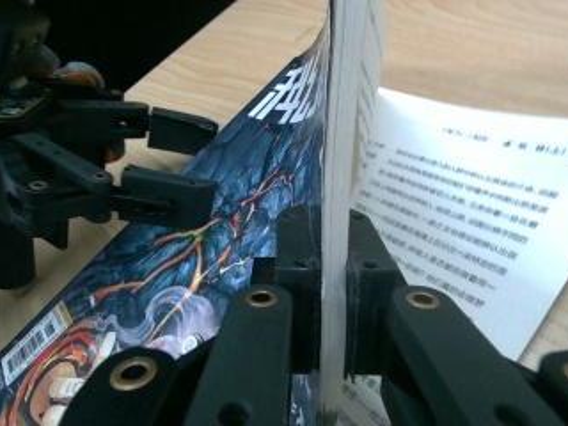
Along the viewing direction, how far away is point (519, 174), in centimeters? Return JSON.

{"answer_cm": 14.5}

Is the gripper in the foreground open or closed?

Closed around part of a book

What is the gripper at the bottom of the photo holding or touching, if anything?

It is holding an upright section of a book between its black fingers.

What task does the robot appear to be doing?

It seems to be handling an open book, perhaps turning its pages or opening or closing it.

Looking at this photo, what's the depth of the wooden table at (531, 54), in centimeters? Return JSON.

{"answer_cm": 18.0}

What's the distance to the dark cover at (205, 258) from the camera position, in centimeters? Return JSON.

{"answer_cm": 17.7}

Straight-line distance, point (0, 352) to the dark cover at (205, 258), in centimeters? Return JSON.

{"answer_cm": 12.4}

